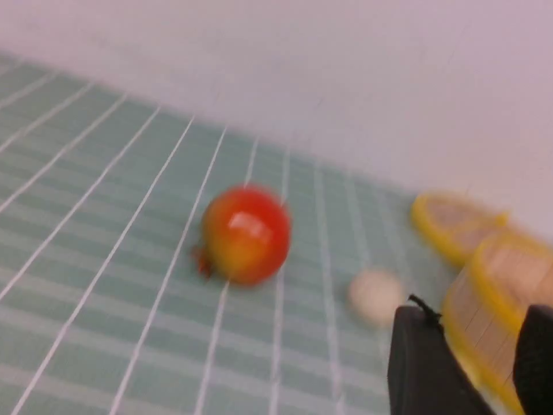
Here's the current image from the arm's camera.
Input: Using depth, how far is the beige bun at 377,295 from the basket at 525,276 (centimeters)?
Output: roughly 22 centimetres
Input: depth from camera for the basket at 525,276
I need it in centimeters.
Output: roughly 58 centimetres
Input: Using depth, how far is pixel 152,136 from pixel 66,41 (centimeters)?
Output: roughly 16 centimetres
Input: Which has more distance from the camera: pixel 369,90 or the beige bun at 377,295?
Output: pixel 369,90
